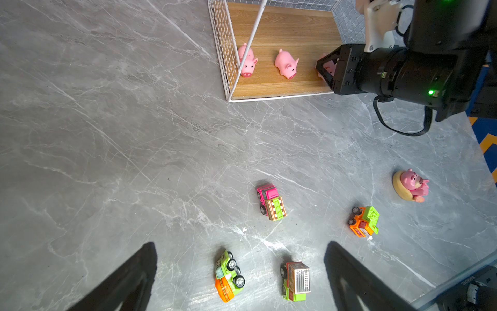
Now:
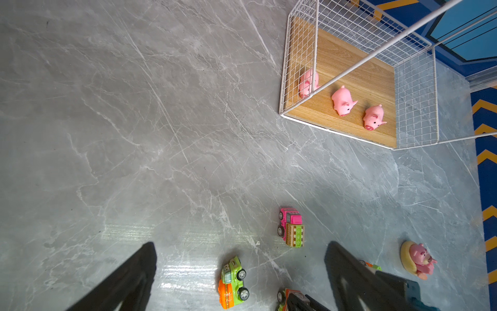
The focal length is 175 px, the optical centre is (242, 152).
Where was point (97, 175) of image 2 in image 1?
[63, 225]
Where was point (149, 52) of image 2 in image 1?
[77, 92]
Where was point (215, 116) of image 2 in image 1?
[163, 127]
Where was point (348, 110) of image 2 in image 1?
[293, 71]
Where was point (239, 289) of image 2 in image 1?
[234, 279]
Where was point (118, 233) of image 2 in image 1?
[101, 271]
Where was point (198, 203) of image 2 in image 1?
[172, 214]
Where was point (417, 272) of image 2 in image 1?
[414, 197]
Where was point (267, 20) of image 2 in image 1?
[187, 16]
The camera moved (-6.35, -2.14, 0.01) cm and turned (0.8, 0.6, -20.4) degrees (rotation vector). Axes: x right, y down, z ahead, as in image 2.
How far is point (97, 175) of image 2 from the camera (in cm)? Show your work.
Same point in image 1: (63, 225)
Lens distortion: small
Corrected for the turn = (63, 225) rotated by (-0.8, -0.6, 20.4) degrees = (44, 160)
Disparity in x = 44 - 97 = -53 px
Pixels from centre = 44 - 242 = -198 px
Depth = (focal length × move right - pixels from centre × move ahead) / disparity = (175 × (-6.35) - (-198) × 0.01) / (-53) = (-1111.25 - (-1.98)) / (-53) = -1109.27 / (-53) = 20.9 cm
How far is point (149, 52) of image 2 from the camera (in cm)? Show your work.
Same point in image 1: (77, 92)
Lens distortion: small, but non-square pixels can throw off triangulation
Estimated depth ≈ 25.1 cm
